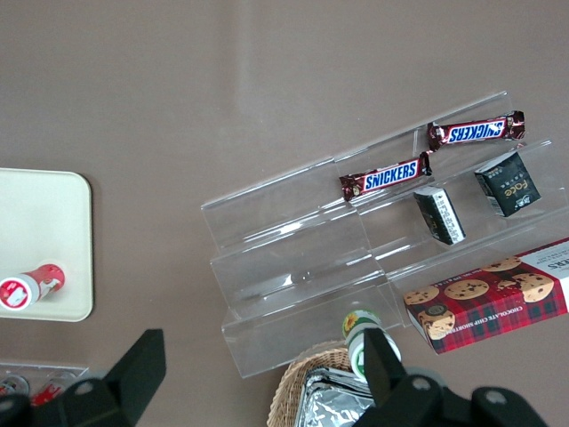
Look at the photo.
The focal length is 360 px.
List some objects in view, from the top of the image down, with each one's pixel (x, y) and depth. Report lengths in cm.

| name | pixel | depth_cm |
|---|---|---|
| Snickers candy bar | [484, 128] | 51.3 |
| clear plastic container | [451, 160] | 55.4 |
| small black box | [505, 181] | 46.8 |
| Snickers candy bar | [358, 184] | 51.1 |
| small black box | [438, 213] | 46.6 |
| clear plastic container | [252, 216] | 57.7 |
| clear plastic container | [399, 238] | 58.2 |
| clear plastic container | [329, 253] | 54.8 |
| clear plastic display rack | [294, 257] | 57.8 |
| white plastic bottle | [355, 323] | 38.0 |
| clear plastic container | [270, 341] | 49.7 |
| silver foil package | [330, 397] | 53.0 |
| wicker basket | [284, 404] | 57.1 |

